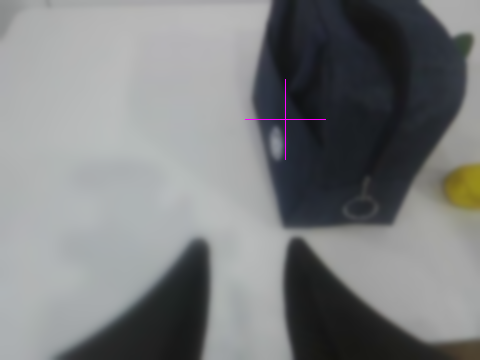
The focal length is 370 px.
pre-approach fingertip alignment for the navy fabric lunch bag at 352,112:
3.0 inches to the right, then 0.6 inches up
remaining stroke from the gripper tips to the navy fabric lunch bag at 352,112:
6.3 inches
